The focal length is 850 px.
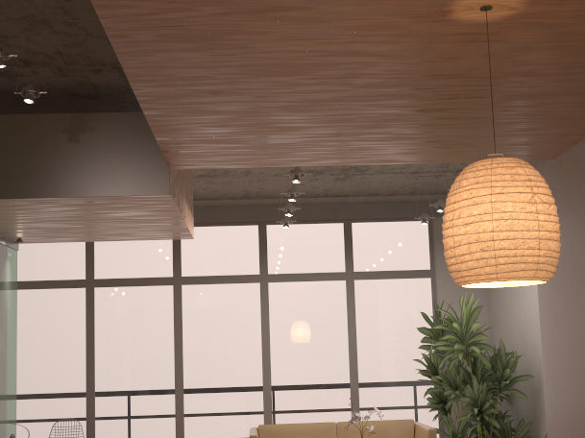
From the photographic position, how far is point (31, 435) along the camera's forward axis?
9.61m

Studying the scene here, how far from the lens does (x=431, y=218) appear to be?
10.2 meters

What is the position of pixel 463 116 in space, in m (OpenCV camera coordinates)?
(0.93, -0.56, 4.65)

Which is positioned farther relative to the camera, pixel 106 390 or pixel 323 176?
pixel 106 390

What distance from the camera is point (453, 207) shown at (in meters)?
2.98

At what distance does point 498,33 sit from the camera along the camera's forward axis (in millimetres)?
3441

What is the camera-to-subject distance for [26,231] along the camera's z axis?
7032 millimetres

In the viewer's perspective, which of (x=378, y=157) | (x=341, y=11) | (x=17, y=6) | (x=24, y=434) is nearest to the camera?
(x=341, y=11)

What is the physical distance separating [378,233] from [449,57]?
6518mm

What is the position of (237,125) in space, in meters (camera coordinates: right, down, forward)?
(-0.30, -0.51, 4.67)

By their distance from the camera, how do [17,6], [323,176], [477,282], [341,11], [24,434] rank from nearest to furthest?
[477,282]
[341,11]
[17,6]
[323,176]
[24,434]

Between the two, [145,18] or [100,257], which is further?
[100,257]

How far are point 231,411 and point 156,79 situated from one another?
6.55 m

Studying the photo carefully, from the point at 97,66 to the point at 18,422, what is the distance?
5.66m

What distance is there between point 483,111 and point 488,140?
0.66m

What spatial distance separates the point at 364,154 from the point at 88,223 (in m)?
2.46

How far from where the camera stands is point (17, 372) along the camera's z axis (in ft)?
31.9

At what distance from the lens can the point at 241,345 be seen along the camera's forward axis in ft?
32.4

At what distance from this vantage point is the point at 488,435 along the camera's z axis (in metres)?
8.43

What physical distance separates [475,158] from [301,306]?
4.66 meters

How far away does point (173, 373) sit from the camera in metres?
9.79

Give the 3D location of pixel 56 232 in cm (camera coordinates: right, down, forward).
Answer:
(-199, 12, 714)

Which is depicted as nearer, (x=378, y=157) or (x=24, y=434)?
(x=378, y=157)
